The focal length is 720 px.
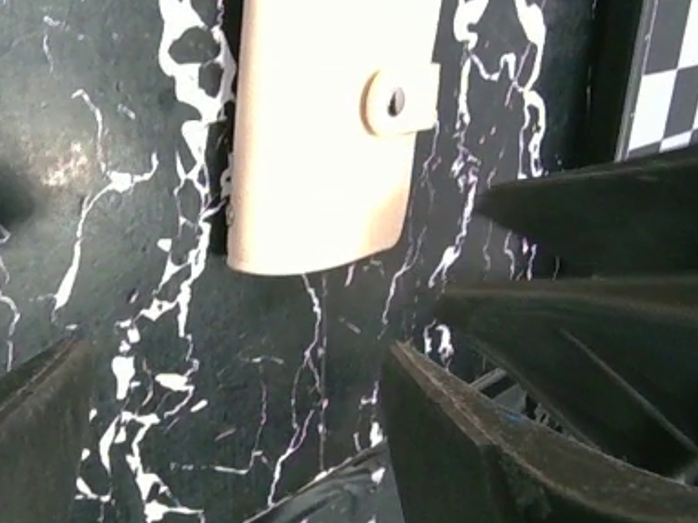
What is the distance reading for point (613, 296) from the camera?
0.201 m

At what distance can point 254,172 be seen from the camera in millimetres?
210

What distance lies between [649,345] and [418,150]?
118 millimetres

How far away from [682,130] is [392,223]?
232 millimetres

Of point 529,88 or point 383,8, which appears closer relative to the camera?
point 383,8

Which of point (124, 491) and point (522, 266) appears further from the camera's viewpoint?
point (522, 266)

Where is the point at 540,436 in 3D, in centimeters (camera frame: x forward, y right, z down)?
(9.8, 2.5, 2.3)

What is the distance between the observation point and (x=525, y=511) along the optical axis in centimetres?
7.9

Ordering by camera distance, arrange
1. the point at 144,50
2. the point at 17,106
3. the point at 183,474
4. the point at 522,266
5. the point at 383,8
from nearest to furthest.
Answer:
1. the point at 17,106
2. the point at 144,50
3. the point at 383,8
4. the point at 183,474
5. the point at 522,266

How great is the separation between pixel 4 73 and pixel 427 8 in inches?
5.33

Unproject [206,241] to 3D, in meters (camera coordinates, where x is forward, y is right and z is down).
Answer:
(0.222, -0.045, -0.006)

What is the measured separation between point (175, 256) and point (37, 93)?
0.215 feet

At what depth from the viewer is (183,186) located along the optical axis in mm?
210

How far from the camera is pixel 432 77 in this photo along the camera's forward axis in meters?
0.245

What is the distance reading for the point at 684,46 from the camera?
380mm

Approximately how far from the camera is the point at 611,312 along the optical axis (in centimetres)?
20.1

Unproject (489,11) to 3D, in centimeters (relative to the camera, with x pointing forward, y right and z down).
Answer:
(29.3, 5.4, -9.8)

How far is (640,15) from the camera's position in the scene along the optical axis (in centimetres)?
33.8

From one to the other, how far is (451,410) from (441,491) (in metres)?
0.013

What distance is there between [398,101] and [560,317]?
83mm

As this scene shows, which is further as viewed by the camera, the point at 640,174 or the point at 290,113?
the point at 640,174

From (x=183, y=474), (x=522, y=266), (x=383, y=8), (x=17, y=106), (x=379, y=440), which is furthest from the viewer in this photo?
(x=522, y=266)

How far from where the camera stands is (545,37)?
328 mm
